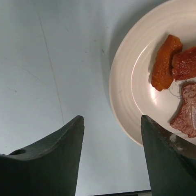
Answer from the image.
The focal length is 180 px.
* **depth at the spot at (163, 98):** 23 centimeters.
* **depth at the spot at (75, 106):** 24 centimeters.
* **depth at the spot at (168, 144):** 8 centimeters.
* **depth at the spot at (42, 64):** 23 centimeters.
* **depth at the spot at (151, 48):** 21 centimeters.
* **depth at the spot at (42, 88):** 24 centimeters.
